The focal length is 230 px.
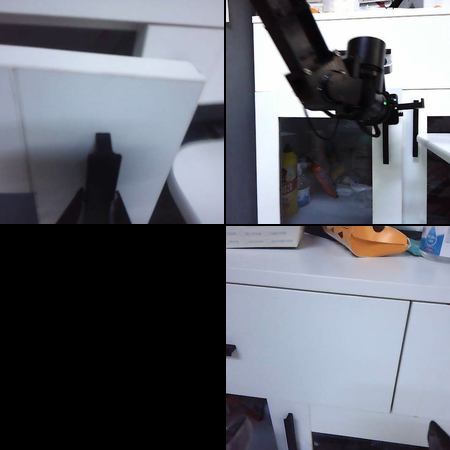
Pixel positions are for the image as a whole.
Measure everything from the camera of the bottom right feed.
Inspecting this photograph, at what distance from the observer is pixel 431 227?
0.297 meters

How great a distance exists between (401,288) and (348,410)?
0.211 metres

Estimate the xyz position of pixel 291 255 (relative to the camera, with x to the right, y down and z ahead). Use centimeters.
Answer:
(-6.3, -11.1, 31.8)

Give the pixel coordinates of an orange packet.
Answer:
(364, 235)

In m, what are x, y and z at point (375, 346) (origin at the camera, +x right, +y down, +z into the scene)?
(0.047, 0.011, 0.284)

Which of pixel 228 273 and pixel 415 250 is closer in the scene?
pixel 228 273

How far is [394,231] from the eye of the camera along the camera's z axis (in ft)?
0.996

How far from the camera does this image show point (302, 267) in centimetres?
27.7

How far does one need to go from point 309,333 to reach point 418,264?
172 millimetres

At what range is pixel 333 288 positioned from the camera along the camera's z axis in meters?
0.254

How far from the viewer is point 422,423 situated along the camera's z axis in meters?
0.348

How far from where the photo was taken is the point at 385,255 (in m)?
0.332

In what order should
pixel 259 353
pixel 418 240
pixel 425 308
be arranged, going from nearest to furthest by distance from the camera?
pixel 425 308 < pixel 259 353 < pixel 418 240

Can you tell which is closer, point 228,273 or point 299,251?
point 228,273

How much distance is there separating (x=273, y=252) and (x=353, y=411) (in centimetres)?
26.3

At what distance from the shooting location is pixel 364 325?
0.891 feet

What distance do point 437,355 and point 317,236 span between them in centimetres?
31.3

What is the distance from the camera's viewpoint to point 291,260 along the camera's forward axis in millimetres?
297
